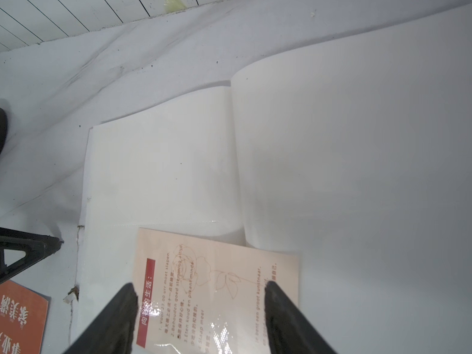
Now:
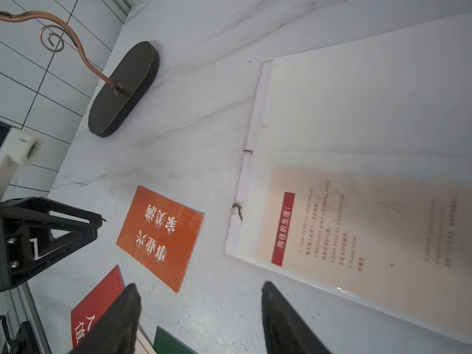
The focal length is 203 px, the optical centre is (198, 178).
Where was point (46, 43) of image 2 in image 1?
out of view
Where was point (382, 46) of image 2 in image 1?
[167, 114]
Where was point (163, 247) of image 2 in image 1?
[17, 344]
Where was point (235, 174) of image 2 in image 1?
[73, 250]
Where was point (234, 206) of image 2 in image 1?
[73, 291]
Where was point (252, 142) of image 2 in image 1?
[83, 216]
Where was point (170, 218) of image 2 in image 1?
[22, 308]
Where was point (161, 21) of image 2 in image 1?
[9, 76]
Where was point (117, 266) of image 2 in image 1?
out of view
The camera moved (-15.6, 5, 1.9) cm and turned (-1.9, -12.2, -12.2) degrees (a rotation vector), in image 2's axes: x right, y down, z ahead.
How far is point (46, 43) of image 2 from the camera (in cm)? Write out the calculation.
In image 1: out of view, so can't triangulate
Estimated depth: about 47.8 cm
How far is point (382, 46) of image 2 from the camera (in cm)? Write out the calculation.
In image 1: (167, 114)
Lens distortion: small, but non-square pixels can throw off triangulation
Estimated depth: about 20.4 cm
